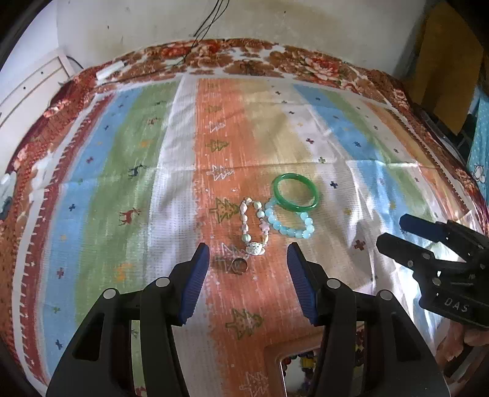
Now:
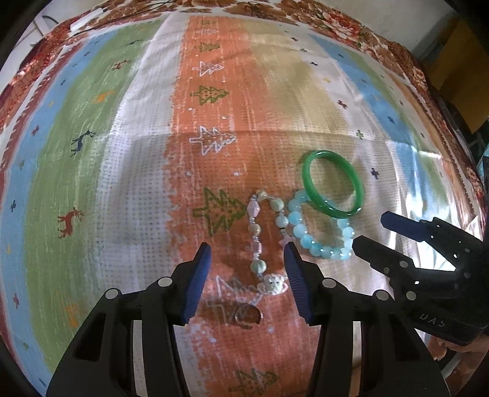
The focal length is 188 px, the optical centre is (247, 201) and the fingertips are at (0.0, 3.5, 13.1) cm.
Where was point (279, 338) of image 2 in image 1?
[261, 285]
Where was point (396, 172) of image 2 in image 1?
[355, 181]
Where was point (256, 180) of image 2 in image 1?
[245, 193]
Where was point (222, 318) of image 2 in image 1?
[224, 268]
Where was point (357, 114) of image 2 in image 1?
[322, 146]
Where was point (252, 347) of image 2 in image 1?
[243, 290]
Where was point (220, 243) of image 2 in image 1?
[224, 226]
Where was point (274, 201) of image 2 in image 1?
[256, 203]
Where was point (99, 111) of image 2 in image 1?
[145, 153]
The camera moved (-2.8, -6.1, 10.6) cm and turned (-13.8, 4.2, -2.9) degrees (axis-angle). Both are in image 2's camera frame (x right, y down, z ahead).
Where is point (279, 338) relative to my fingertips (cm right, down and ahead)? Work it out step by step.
Same point in image 1: (261, 285)
Lens distortion: too large to triangulate
Depth ≈ 11.9 cm
Right of the camera ≈ 2.5 cm
Down from the camera ≈ 10.8 cm
From the fingertips = (right, down, depth) - fingertips = (2.5, 10.8, 11.9) - (0.0, 3.5, 13.1) = (2.5, 7.3, -1.2) cm
Would closing now pinch that exact spot? no
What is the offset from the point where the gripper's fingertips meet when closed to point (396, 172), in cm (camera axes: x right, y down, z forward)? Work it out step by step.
Same point in image 1: (355, 181)
Lens distortion: too large to triangulate
Depth ≈ 20.9 cm
Right of the camera ≈ 21.7 cm
Down from the camera ≈ -4.4 cm
From the fingertips = (right, down, depth) - fingertips = (21.7, -4.4, 20.9) - (0.0, 3.5, 13.1) = (21.7, -7.9, 7.8) cm
Would closing now pinch that exact spot? no
